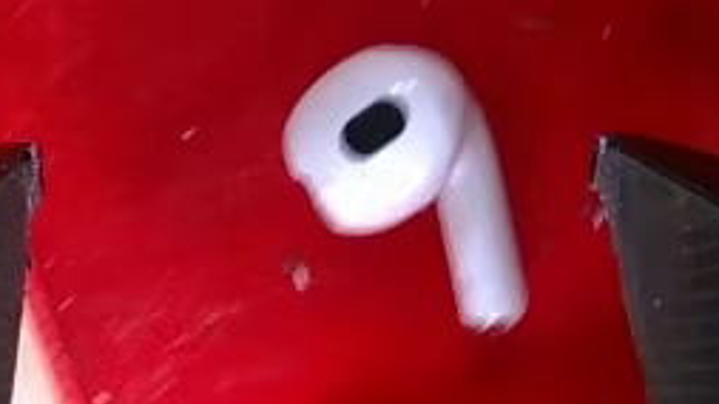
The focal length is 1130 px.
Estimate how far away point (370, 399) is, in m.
0.13
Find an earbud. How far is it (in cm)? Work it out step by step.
Location: (385, 140)
Opposite edges: (336, 69), (513, 320)
Size in the image = √((513 − 336)² + (320 − 69)²) = 307 px
Physical size ≈ 3.4 cm
Distance from the camera = focal length × physical size ÷ size in the image = 1130 × 3.4 ÷ 307 = 12.5 cm
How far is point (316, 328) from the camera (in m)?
0.13
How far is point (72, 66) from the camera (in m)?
0.12
